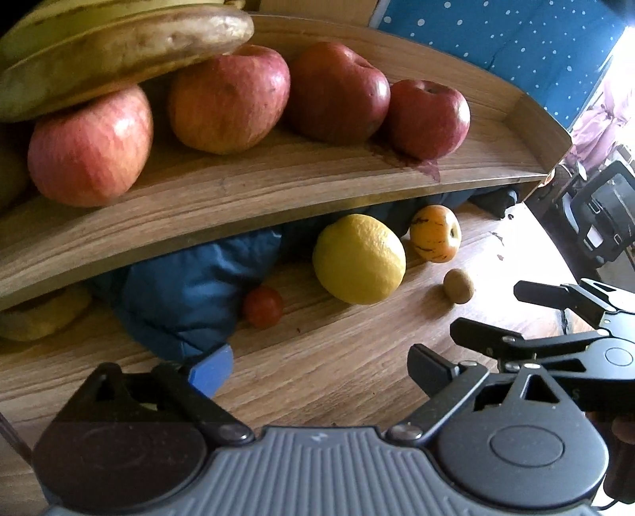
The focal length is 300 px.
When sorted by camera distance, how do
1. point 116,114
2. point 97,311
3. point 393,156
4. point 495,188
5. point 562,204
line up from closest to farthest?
point 116,114
point 97,311
point 393,156
point 495,188
point 562,204

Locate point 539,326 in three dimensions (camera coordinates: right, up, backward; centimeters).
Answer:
(23.3, -5.4, -24.5)

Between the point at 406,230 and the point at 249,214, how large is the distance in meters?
0.146

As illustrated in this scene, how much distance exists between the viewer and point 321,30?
5.81 inches

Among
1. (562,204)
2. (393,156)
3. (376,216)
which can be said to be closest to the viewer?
(393,156)

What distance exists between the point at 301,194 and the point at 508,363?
140 mm

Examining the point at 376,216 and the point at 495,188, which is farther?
the point at 495,188

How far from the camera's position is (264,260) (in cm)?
16.3

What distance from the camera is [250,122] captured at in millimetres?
122

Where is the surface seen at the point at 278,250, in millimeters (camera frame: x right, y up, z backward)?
(-24, 15, -169)

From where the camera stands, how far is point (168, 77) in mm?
105

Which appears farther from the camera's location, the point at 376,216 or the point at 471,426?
the point at 376,216

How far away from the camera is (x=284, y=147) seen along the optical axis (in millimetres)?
161

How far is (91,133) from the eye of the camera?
0.245 ft

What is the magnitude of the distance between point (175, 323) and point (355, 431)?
11.5cm

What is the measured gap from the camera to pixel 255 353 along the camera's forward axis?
167 mm

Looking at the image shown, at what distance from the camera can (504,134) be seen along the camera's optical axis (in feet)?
1.000

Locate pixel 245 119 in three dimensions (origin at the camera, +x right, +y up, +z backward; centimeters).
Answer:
(-3.4, 7.2, -11.9)

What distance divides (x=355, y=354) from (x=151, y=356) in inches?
4.97

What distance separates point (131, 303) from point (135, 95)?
0.331 feet

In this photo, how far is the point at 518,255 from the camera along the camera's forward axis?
0.950 feet

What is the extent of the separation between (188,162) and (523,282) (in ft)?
0.869

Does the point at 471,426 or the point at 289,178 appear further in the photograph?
the point at 289,178
